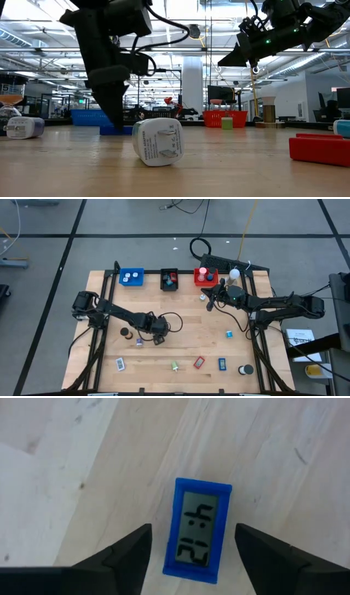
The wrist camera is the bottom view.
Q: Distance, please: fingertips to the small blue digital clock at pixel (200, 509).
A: around 1.3 cm
